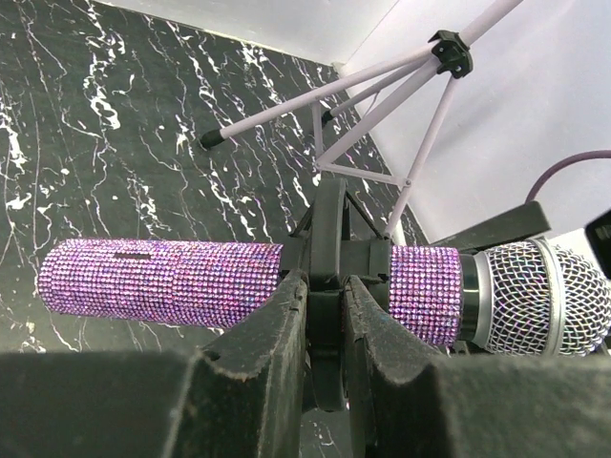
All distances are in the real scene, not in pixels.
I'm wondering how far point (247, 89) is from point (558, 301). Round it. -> 60 cm
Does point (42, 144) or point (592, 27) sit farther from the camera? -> point (592, 27)
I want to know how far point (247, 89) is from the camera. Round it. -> 66 cm
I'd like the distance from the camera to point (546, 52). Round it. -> 67 cm
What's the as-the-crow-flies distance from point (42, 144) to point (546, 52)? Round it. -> 74 cm
